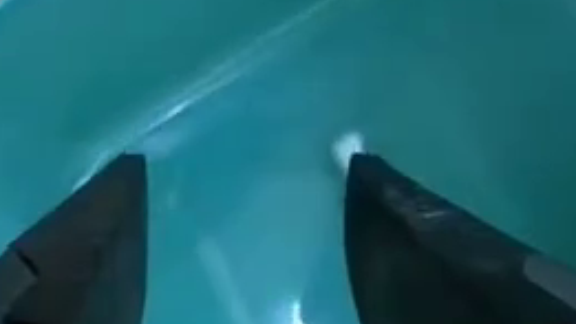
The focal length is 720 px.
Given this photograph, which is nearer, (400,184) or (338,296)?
(400,184)

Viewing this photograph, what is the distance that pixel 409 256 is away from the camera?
0.280ft

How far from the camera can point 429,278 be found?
0.081 m

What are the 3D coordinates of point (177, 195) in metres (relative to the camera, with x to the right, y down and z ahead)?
(-0.036, 0.010, 0.231)

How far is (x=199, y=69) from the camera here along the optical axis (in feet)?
0.754

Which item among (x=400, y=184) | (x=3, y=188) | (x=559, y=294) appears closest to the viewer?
(x=559, y=294)

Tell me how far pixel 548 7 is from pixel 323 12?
0.064 meters

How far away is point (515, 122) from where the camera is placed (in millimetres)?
210

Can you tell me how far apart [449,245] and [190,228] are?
15.7 centimetres

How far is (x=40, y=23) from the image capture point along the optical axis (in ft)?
0.583

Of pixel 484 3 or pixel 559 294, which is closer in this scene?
pixel 559 294

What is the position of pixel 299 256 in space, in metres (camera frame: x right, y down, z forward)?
(0.003, 0.028, 0.221)

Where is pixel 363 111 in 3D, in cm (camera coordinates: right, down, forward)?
(2.2, -1.6, 22.1)

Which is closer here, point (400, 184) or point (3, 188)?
point (400, 184)

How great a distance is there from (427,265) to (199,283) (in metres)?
0.155

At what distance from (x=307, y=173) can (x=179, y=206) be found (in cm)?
4.3

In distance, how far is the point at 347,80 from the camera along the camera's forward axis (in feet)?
0.729

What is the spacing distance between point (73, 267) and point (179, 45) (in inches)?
6.06

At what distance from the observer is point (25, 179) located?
221 millimetres

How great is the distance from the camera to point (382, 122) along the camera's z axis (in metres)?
0.219

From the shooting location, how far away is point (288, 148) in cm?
22.5

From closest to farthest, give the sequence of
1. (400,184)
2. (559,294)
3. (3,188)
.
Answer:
(559,294) < (400,184) < (3,188)
